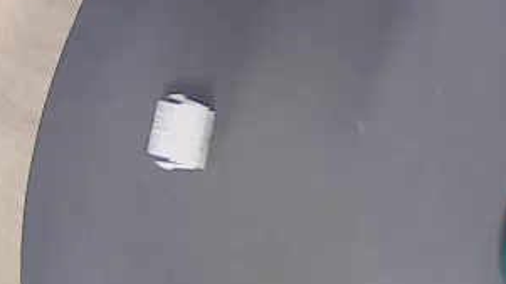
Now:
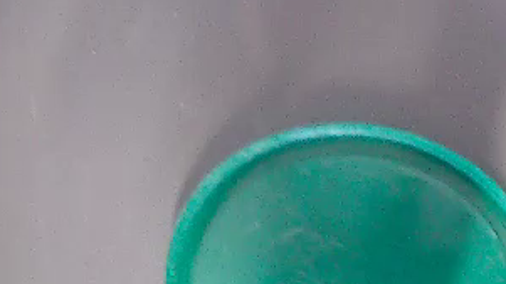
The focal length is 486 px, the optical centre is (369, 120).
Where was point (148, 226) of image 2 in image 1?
[492, 209]
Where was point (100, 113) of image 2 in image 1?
[454, 138]
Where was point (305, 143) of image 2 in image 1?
out of view
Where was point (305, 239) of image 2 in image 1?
out of view
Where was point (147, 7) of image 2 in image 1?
[488, 74]
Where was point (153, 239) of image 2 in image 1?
[494, 217]
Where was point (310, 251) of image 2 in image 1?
out of view
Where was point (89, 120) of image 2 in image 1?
[443, 142]
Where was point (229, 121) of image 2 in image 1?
out of view
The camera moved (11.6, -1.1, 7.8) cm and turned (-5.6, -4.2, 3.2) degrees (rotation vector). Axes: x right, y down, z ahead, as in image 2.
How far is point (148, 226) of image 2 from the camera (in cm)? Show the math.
Match in image 1: (492, 209)
Lens distortion: too large to triangulate
Estimated depth ≈ 10.0 cm
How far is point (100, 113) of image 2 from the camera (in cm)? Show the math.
Match in image 1: (454, 138)
Lens distortion: too large to triangulate
Estimated depth ≈ 10.3 cm
